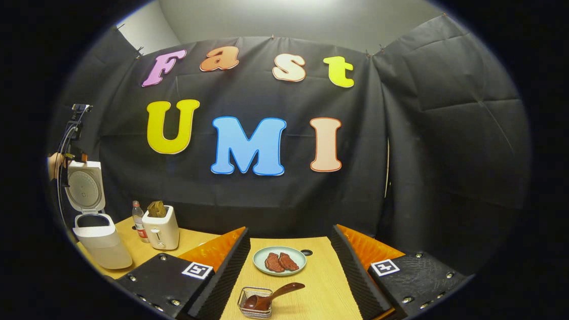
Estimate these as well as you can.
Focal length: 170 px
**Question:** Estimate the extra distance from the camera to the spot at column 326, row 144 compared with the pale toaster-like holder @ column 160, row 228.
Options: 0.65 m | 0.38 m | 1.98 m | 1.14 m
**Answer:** 0.38 m

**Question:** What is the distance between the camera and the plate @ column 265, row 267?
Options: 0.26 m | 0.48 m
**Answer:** 0.48 m

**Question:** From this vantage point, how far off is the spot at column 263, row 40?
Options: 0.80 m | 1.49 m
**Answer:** 0.80 m

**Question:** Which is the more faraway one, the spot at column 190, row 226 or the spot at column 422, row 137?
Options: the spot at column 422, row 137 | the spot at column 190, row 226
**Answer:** the spot at column 190, row 226

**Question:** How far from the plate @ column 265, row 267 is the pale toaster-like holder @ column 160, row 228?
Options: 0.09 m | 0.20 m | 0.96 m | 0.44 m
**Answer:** 0.44 m

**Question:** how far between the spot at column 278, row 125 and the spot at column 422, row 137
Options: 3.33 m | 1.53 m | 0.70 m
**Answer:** 0.70 m

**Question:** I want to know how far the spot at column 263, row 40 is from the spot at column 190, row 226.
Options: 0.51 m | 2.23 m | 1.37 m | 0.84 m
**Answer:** 1.37 m

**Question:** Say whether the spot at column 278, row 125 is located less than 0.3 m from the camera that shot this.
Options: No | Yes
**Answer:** No

